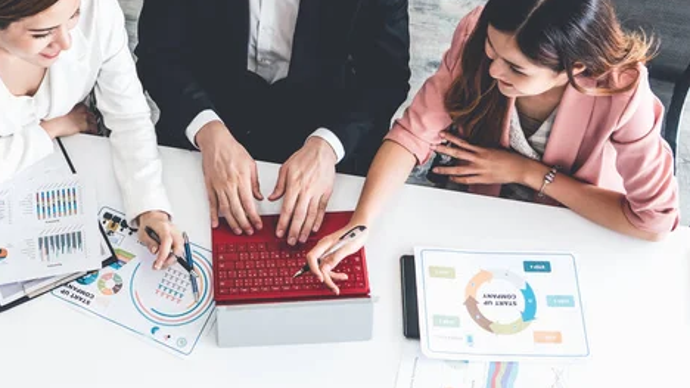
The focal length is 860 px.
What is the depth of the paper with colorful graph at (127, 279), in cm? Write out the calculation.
Edges: (55, 290), (191, 353)
True size: about 27.1 cm
Apparent size = sqrt((191 - 55)^2 + (353 - 290)^2) = 150 px
Depth = focal length * true size / apparent size = 860 * 27.1 / 150 = 155.4 cm
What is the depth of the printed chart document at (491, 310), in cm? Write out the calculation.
Edges: (417, 304), (581, 300)
True size: about 29.6 cm
Apparent size = sqrt((581 - 417)^2 + (304 - 300)^2) = 164 px
Depth = focal length * true size / apparent size = 860 * 29.6 / 164 = 155.2 cm
